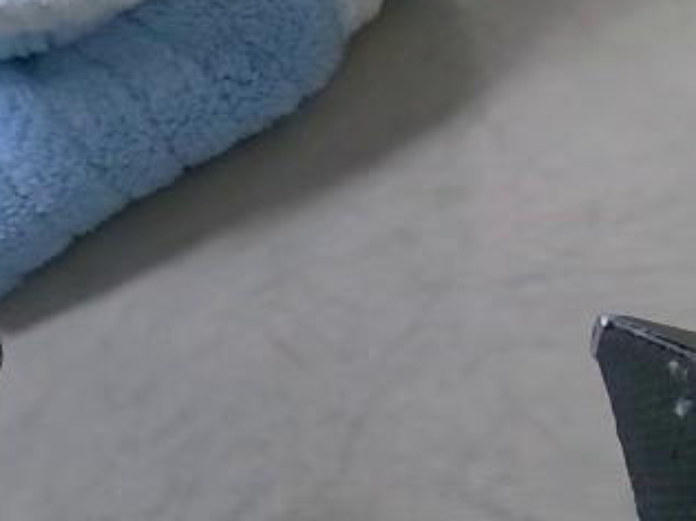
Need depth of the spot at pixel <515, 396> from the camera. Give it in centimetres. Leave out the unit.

13

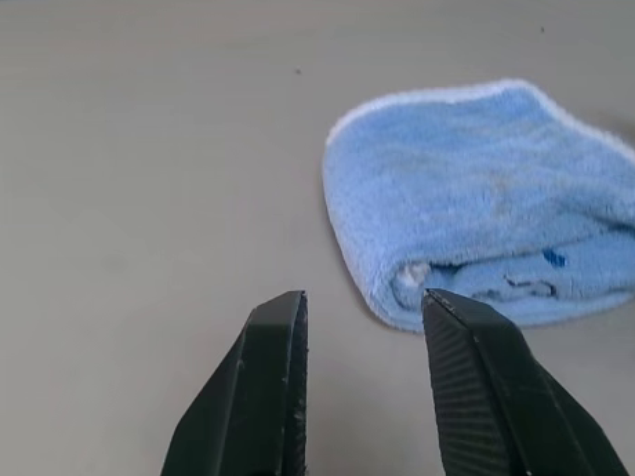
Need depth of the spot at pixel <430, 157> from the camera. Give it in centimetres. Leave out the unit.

28

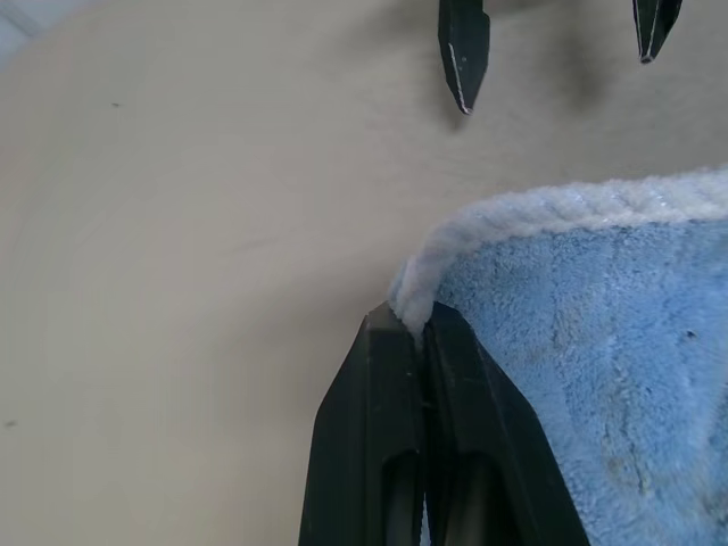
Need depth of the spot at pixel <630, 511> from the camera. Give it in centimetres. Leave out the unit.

9

